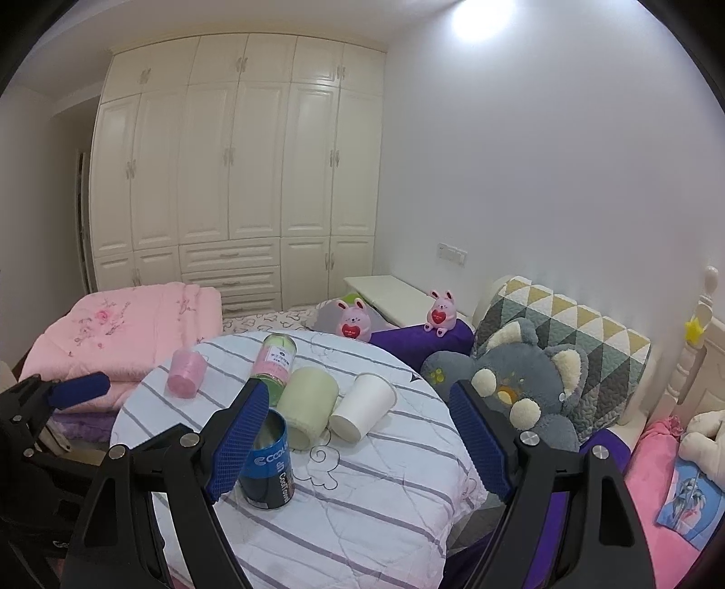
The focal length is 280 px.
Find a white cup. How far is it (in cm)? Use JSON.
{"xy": [371, 397], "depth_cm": 36.8}
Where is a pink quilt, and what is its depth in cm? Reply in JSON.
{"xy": [119, 334], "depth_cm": 80.9}
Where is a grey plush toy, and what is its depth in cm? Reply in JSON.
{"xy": [534, 385], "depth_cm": 65.9}
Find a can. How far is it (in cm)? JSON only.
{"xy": [265, 477], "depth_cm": 22.1}
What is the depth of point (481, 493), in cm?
34.2
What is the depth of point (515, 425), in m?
0.65
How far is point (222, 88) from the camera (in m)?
1.35
